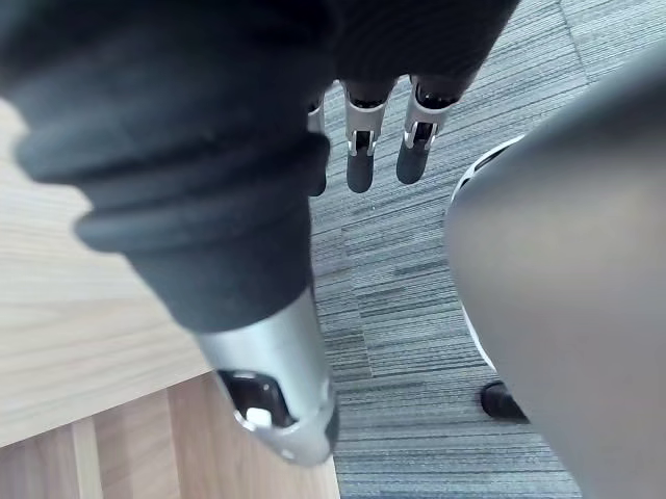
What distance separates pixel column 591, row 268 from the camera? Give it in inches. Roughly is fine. 3 in.
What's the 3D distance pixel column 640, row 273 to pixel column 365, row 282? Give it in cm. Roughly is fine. 57 cm.
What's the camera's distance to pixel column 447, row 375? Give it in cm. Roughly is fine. 58 cm.
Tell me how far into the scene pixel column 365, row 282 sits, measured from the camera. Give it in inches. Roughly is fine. 25 in.
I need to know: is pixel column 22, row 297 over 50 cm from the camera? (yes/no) No.
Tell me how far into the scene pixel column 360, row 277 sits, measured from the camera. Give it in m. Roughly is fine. 0.65 m.
